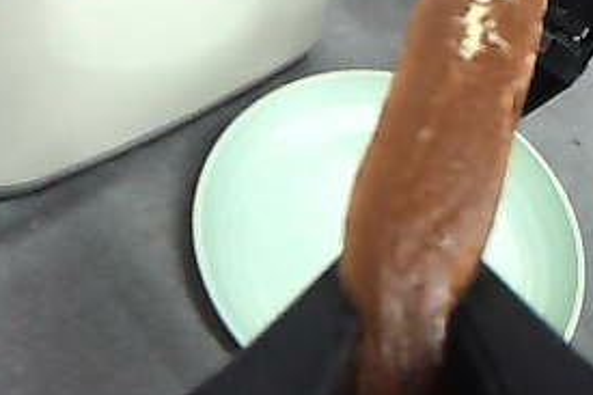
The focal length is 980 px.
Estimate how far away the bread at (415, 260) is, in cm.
11.0
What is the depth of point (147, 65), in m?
0.462
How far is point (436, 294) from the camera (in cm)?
10.7
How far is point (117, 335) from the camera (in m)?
0.441
